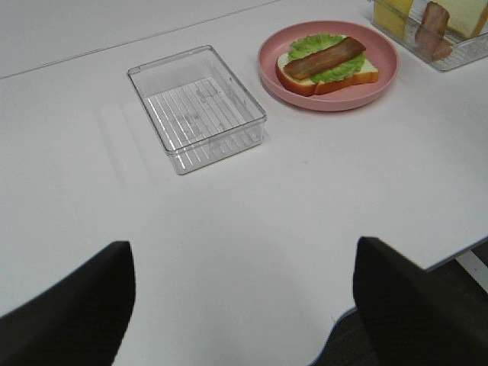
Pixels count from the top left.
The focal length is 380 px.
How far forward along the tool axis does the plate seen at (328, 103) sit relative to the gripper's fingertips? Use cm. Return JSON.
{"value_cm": 40.8}
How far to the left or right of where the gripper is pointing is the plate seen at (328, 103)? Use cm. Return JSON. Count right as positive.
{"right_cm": 12.3}
